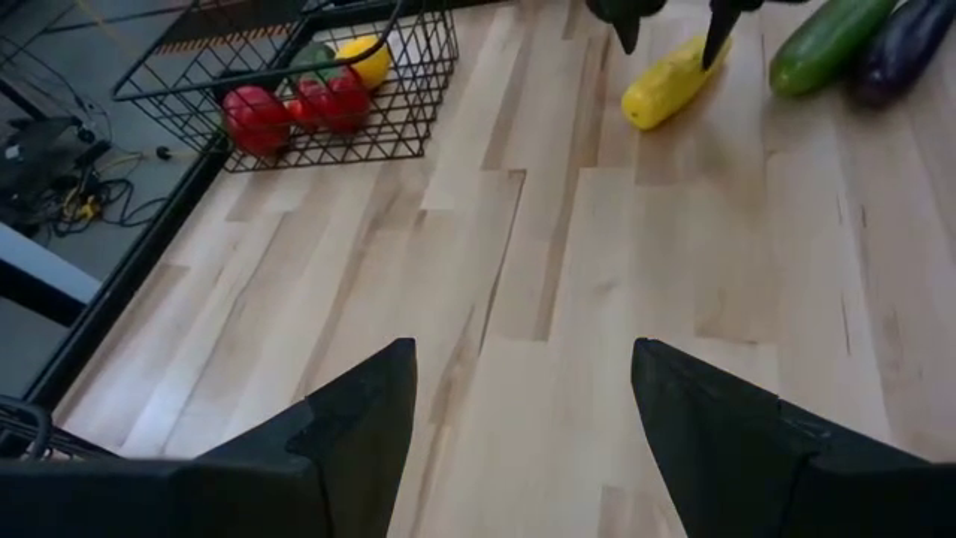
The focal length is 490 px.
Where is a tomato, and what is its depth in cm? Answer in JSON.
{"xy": [257, 114], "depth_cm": 47.8}
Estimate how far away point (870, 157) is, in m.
0.323
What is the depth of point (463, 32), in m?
0.561
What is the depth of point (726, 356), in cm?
27.8
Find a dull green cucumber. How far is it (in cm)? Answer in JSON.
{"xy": [814, 57], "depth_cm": 34.5}
